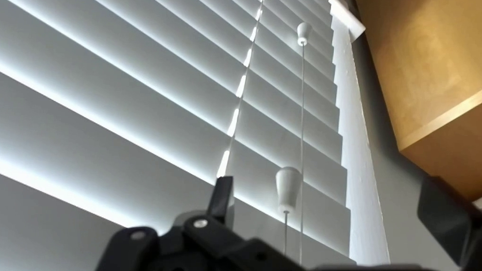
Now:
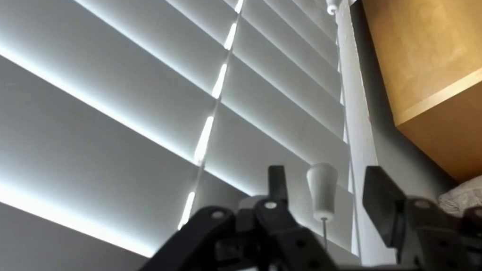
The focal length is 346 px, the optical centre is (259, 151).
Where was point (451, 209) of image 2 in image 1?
hidden
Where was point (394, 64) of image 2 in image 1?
[396, 93]
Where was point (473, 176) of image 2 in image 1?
[480, 196]
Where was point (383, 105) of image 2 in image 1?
[387, 131]
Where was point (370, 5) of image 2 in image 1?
[373, 40]
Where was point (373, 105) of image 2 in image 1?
[377, 132]
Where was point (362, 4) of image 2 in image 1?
[366, 39]
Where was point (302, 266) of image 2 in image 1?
on the gripper
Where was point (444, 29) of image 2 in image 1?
[440, 60]
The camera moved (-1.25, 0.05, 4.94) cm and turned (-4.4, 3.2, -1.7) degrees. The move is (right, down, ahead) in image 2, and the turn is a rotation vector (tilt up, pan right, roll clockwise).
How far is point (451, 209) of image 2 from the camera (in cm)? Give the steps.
In image 1: hidden, so can't triangulate
Depth ≈ 59.8 cm
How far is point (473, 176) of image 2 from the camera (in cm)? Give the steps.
In image 1: (480, 196)
Lens distortion: small
Corrected for the turn = (480, 196) rotated by (4.4, -3.2, 1.7) degrees = (451, 174)
Shift in x = 451 - 473 = -22 px
Pixels from centre = 451 - 259 = 192 px
Depth = (focal length · move right - pixels from centre · move ahead) / shift = (346 · (-1.25) - 192 · 4.94) / (-22) = (-432.5 - 948.48) / (-22) = -1380.98 / (-22) = 62.8 cm
